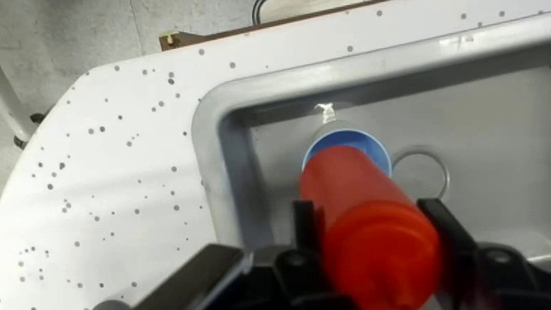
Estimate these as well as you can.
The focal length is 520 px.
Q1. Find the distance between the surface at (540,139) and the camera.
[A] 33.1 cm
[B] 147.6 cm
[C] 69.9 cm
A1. A

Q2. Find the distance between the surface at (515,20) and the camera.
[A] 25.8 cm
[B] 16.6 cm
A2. A

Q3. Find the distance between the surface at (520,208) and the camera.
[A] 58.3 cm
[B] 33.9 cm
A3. B

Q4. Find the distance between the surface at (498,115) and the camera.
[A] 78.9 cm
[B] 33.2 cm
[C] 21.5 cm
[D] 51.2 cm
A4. B

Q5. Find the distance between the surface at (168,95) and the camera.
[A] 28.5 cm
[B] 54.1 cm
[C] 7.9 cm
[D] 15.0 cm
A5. A

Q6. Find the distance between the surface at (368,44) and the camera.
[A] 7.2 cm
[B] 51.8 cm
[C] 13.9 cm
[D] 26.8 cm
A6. D

